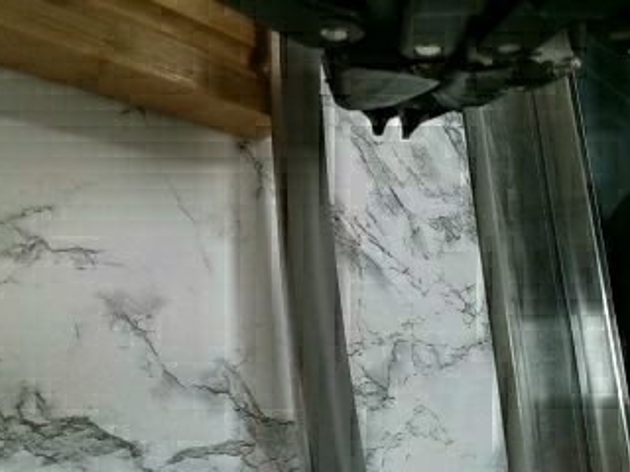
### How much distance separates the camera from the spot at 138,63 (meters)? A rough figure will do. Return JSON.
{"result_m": 0.17}

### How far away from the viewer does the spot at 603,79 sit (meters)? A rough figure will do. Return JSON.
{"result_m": 0.42}

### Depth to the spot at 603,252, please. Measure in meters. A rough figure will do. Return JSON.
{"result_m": 0.31}

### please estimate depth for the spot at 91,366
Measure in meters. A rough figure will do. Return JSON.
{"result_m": 0.16}

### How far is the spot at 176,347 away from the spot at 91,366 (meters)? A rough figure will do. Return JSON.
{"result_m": 0.03}

